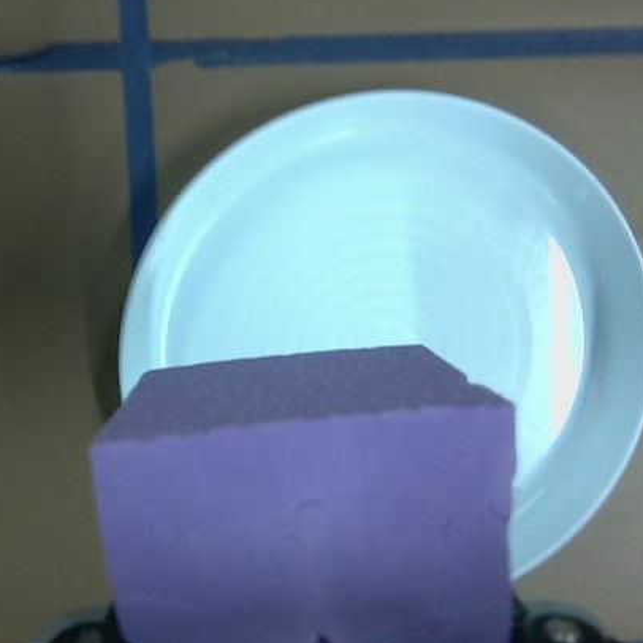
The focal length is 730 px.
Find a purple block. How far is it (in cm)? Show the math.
Position in the image: (304, 509)
Opposite edges: (98, 511), (509, 511)
Span in the image = 509 − 98 = 411 px
Real span ≈ 6.1 cm
Distance = focal length × real span / span in the image = 730 × 6.1 / 411 = 10.8 cm
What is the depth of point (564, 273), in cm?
26.5
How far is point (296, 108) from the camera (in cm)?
25.5
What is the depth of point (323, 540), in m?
0.11
